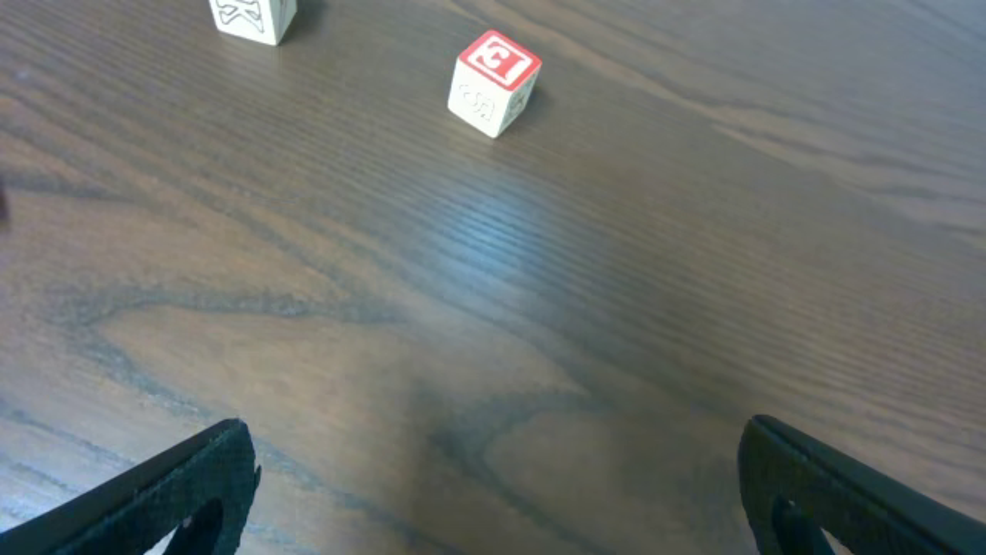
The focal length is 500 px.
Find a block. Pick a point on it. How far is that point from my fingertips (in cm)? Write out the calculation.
Where the fingertips would meet: pixel (487, 459), depth: about 9.5 cm
Block: pixel (498, 68), depth: about 22.1 cm
Forward = object depth - fingertip depth = 22.1 - 9.5 = 12.6 cm
Right of the fingertips: about 0.5 cm
Down from the fingertips: about -12.6 cm
Straight-line distance = sqrt(forward^2 + right^2 + down^2) = sqrt(12.6^2 + 0.5^2 + (-12.6)^2) = 17.8 cm
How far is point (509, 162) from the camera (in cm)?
23.8
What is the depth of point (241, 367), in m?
0.173
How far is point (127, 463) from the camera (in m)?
0.154
